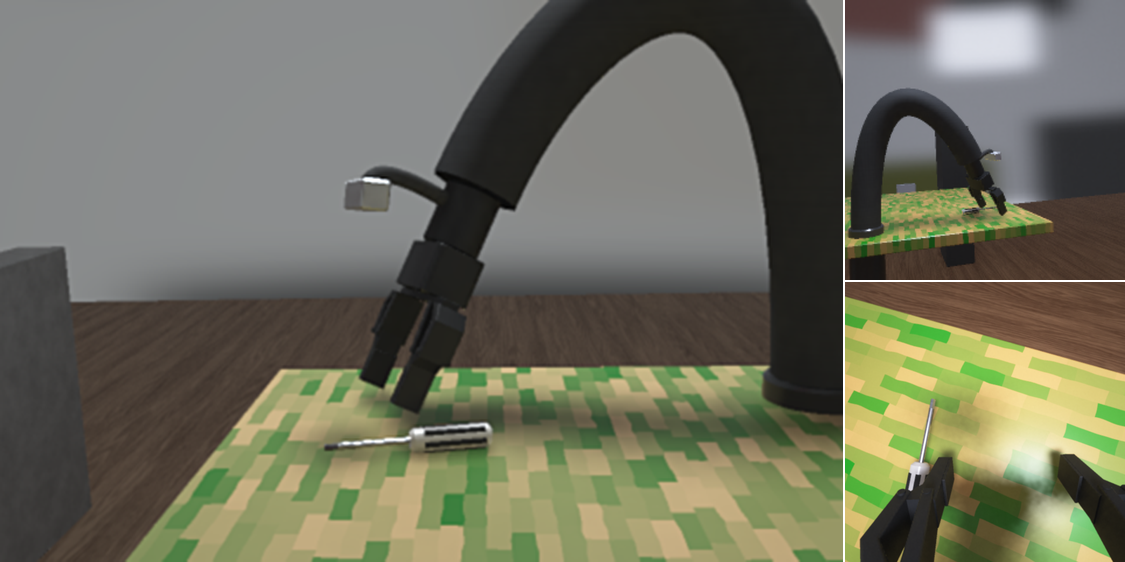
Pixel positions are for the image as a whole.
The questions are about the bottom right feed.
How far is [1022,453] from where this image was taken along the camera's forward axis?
0.546 ft

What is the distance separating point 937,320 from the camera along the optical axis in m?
1.132

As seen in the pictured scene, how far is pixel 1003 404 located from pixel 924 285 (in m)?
1.440

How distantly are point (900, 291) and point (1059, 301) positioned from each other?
107.2 cm

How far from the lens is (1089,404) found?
0.169 m

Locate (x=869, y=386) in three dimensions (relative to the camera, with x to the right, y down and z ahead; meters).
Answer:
(-0.131, -0.040, 0.194)

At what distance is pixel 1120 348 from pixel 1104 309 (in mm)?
267

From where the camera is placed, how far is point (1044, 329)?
3.458ft

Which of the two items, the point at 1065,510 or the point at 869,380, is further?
the point at 869,380

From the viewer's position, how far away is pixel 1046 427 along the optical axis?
0.169 metres

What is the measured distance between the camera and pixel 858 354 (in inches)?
7.97

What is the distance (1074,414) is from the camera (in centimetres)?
16.9

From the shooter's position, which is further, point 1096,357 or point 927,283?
point 927,283

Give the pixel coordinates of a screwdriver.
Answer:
(920, 466)

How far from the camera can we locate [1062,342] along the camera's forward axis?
102.9 centimetres

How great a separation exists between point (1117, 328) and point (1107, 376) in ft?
3.860

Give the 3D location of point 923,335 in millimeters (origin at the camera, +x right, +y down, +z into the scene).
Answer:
(-71, -100, 199)
